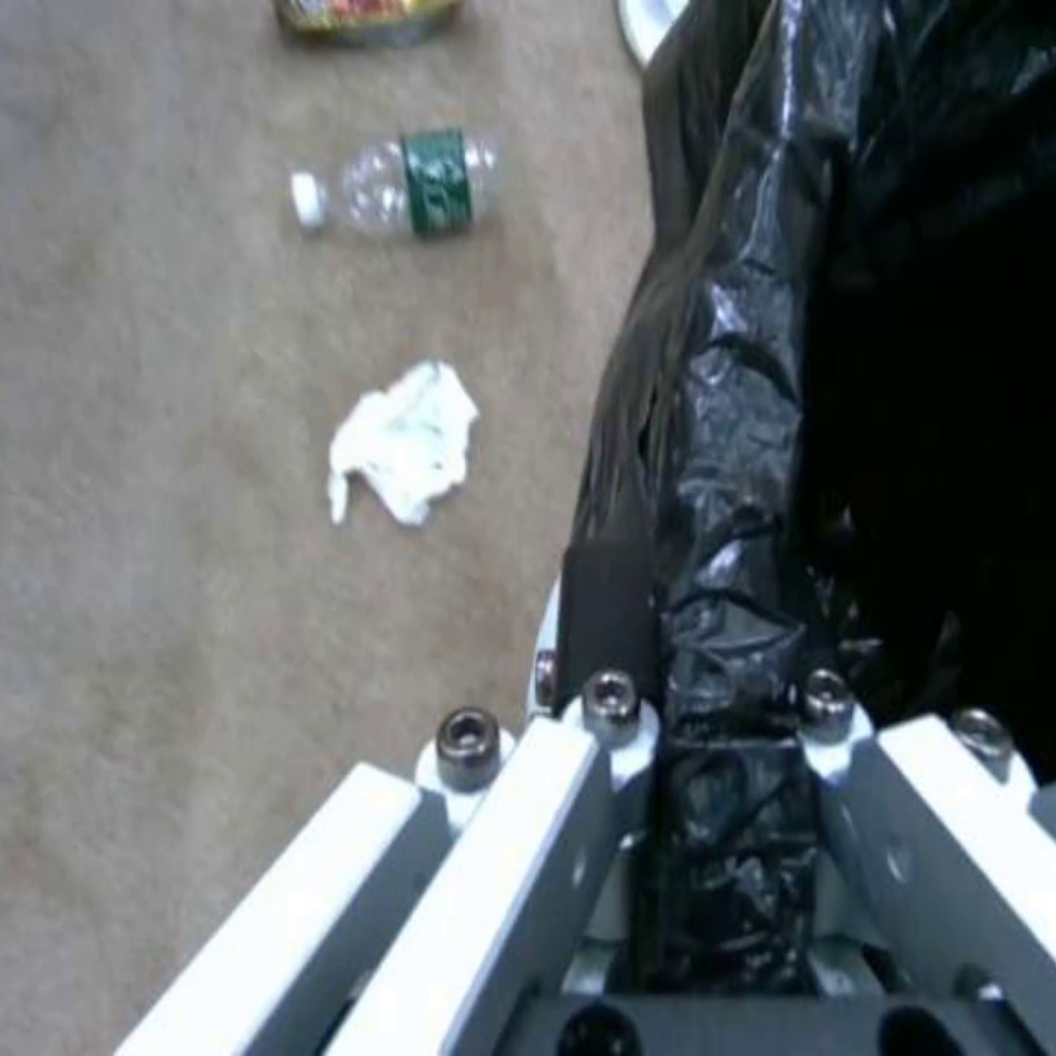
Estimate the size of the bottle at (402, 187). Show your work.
Actual size ≈ 16.9 cm
Edge pixels: (294, 200), (496, 176)
Size in pixels = √((496 − 294)² + (200 − 176)²) = 203 px
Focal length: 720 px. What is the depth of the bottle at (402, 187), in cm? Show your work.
Distance = focal length × actual size / size in pixels = 720 × 16.9 / 203 = 59.9 cm
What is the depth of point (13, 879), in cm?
41.1
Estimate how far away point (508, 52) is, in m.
0.74
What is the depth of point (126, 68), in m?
0.63
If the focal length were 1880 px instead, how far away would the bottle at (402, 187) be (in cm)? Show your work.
Distance = focal length × actual size / size in pixels = 1880 × 16.9 / 203 = 156.5 cm
